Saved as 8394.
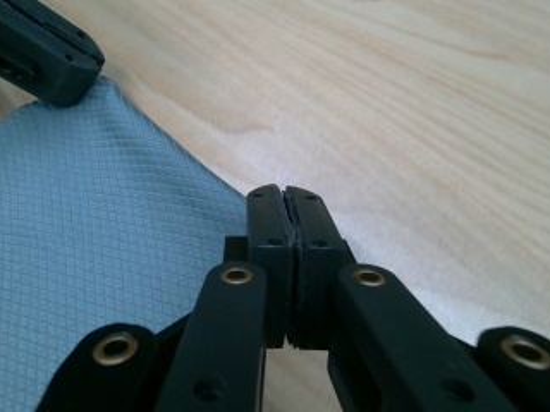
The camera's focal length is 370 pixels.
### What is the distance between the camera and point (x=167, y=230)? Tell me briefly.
I'd estimate 12.4 cm.

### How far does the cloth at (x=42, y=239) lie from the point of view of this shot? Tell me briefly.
The camera is 10.8 cm from the cloth at (x=42, y=239).

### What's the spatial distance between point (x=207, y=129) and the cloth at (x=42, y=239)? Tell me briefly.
Roughly 7.2 cm in a straight line.

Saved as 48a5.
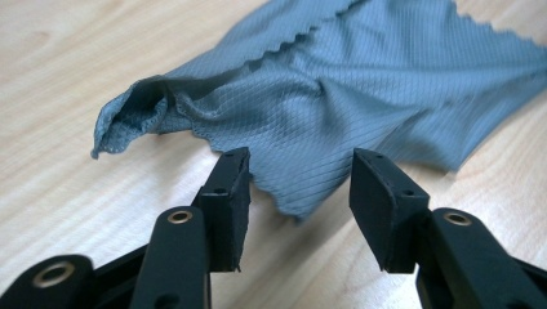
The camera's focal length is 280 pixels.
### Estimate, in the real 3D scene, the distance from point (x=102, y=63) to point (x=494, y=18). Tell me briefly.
It's about 26.2 cm.

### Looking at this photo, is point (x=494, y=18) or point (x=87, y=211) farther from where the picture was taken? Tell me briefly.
It's point (x=494, y=18).

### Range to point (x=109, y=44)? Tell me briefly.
Approximately 17.2 cm.

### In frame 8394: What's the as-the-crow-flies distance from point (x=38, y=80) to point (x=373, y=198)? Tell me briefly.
Around 13.0 cm.

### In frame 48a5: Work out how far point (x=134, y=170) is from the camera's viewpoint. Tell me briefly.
Maybe 13.4 cm.

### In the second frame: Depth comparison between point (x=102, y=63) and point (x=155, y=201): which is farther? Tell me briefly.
Point (x=102, y=63), I'd say.

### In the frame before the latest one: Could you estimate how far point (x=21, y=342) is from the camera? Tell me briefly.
Looks like 10.7 cm.

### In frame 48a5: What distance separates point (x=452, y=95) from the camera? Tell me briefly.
14.9 cm from the camera.

